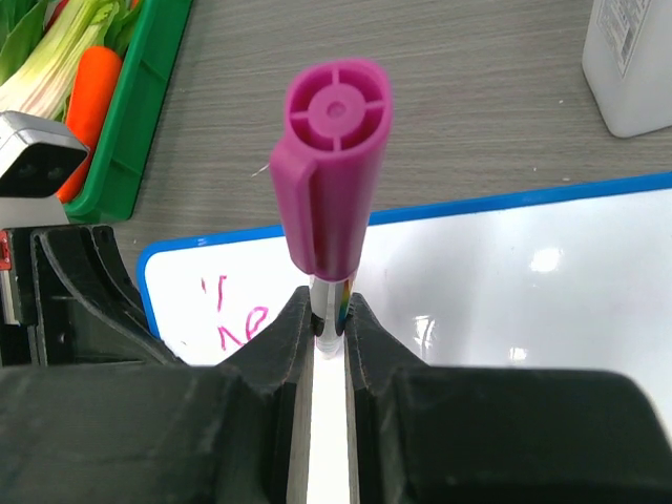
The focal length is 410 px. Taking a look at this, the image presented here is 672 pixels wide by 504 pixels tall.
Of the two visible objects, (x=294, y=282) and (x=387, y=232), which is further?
(x=294, y=282)

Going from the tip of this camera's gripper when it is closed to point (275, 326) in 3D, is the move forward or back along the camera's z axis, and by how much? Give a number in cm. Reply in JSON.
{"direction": "back", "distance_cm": 4.4}

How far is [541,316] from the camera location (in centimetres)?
15.8

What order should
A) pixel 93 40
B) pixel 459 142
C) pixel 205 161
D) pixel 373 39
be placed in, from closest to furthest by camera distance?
pixel 459 142, pixel 373 39, pixel 205 161, pixel 93 40

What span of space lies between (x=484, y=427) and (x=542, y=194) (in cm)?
14.3

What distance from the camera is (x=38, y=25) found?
0.443 m

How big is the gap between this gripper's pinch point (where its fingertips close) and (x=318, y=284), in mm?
63

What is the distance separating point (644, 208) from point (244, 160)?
338 millimetres

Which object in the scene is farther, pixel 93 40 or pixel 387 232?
pixel 93 40

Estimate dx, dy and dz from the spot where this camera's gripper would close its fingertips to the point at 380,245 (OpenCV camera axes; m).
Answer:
(0.021, -0.021, 0.028)

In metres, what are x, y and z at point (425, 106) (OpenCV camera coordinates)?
(0.074, -0.122, 0.345)

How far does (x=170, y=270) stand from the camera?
22.1 centimetres

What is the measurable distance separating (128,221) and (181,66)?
0.659ft

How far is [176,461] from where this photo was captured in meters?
0.030

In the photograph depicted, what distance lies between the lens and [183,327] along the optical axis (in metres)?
0.226

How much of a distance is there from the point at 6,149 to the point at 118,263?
0.270 ft

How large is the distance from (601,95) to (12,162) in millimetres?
356

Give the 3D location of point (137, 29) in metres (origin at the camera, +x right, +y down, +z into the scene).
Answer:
(-0.217, -0.240, 0.440)

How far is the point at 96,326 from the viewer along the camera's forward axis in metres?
0.225

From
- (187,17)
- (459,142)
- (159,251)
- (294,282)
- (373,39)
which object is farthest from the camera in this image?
(187,17)

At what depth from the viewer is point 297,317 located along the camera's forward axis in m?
0.112

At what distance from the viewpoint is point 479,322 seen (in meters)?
0.166

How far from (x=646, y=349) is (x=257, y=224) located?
0.298m

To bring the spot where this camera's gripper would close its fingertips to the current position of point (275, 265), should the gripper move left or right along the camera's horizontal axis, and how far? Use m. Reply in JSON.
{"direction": "left", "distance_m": 0.027}

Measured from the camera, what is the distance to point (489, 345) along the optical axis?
0.166m

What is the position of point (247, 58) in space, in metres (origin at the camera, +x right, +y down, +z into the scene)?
(-0.100, -0.213, 0.451)
